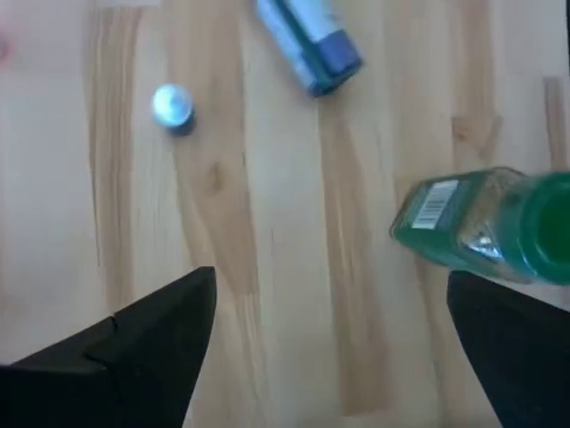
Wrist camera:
i need the depth for the point at (291, 21)
(in centimeters) Digits only.
20
If you stretched a string from the point at (291, 21) straight to the point at (51, 101), how long would it be (centimeters)? Digits only.
14
Estimate the camera's range to the tiny white-capped bottle at (172, 107). (in centimeters) Digits only.
19
Is the point at (534, 219) farther from the camera than the point at (7, 314), or is it the other way around?
point at (7, 314)
What's the as-the-crow-flies distance from the tiny white-capped bottle at (172, 107) to the point at (350, 297) (centimeters)? Digits only.
15
Q: distance between the point at (7, 314) and the point at (246, 240) (centimeters)? Digits only.
13
Estimate the real-world distance between the point at (534, 219) and the point at (392, 169). (in centimeters) Digits only.
11
